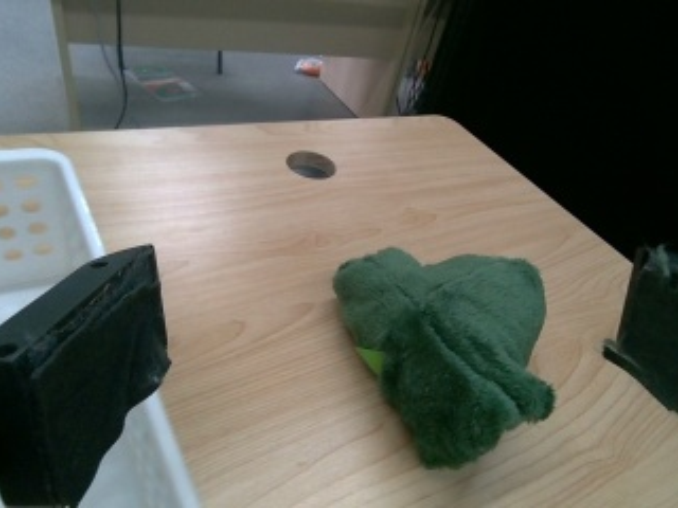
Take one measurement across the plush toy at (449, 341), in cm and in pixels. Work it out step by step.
True span ~ 10.7 cm
Opposite edges: (380, 376), (543, 294)
Span in the image = sqrt((543 - 380)**2 + (376 - 294)**2) = 182 px
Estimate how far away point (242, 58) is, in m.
2.299
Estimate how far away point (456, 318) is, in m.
0.237
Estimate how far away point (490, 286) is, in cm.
25.5
